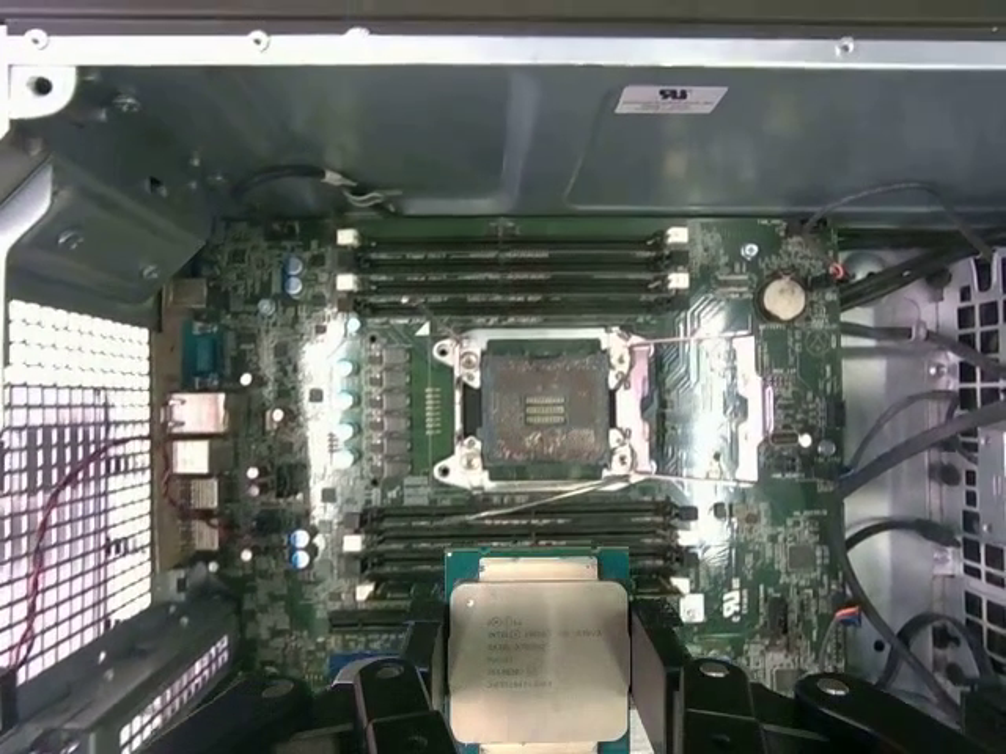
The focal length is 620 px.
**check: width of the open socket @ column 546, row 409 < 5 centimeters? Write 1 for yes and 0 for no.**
0

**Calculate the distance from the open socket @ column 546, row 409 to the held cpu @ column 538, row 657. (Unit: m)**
I'd say 0.157 meters.

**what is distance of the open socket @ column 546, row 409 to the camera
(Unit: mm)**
It's 291 millimeters away.

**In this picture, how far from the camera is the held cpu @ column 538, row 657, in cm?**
About 14.4 centimeters from the camera.

